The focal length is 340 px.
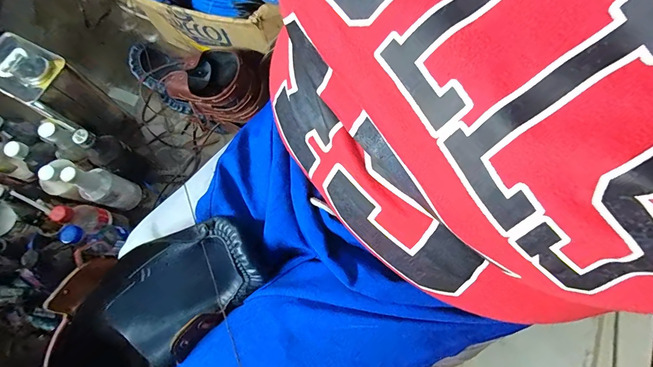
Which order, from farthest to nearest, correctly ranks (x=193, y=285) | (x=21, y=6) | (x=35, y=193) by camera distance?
(x=21, y=6), (x=35, y=193), (x=193, y=285)

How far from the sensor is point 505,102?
12.3 cm

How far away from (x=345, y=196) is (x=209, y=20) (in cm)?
61.7

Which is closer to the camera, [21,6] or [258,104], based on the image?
[258,104]

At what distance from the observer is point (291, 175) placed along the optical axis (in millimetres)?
296

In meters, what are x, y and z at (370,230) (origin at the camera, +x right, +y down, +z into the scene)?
(0.029, 0.031, 0.220)

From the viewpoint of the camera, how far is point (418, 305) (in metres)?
0.270

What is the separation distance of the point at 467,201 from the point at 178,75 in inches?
27.26

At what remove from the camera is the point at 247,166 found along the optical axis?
32.9 centimetres

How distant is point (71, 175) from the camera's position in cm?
61.6

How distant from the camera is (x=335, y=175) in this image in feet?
0.728

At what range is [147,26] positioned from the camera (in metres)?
0.926

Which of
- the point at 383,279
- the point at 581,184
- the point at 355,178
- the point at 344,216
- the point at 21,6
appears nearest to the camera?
the point at 581,184

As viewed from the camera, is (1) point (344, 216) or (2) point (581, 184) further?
(1) point (344, 216)

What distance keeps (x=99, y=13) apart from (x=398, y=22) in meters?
1.082

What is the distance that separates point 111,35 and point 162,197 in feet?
1.757

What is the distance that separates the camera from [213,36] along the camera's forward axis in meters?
0.733

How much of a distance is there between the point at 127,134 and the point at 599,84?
3.044 feet

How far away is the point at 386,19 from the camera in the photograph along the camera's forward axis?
0.142m

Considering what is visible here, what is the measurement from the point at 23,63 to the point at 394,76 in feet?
2.592

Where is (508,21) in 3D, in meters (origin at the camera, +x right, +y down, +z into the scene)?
(0.068, -0.060, 0.125)

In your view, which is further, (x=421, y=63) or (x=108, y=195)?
(x=108, y=195)

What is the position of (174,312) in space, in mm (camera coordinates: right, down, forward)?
(-149, 127, 328)
